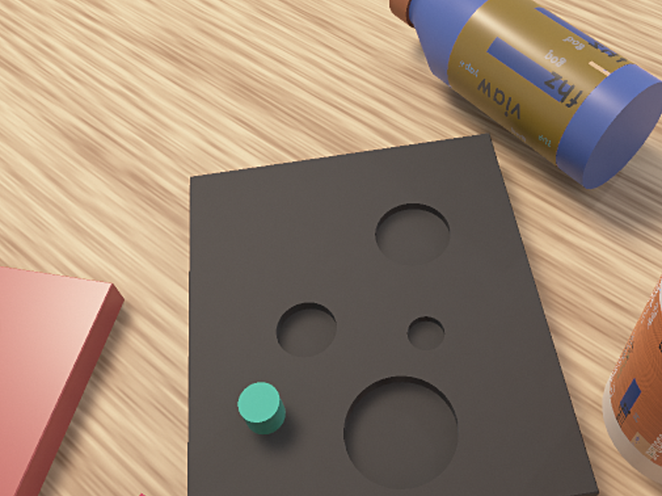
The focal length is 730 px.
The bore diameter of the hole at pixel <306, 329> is 24 mm.
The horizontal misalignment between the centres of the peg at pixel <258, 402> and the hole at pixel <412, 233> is 95 mm.
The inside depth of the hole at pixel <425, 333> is 4 mm.
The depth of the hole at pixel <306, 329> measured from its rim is 5 mm.
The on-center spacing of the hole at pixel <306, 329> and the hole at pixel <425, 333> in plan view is 47 mm.
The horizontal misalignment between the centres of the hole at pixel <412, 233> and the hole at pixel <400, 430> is 84 mm.
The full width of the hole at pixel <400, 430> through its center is 41 mm.
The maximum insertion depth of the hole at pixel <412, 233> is 4 mm.
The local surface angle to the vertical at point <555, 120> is 27 degrees.
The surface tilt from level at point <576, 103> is 40 degrees.
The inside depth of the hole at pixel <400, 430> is 6 mm.
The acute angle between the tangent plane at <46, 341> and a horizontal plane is 0 degrees.
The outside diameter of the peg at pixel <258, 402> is 15 mm.
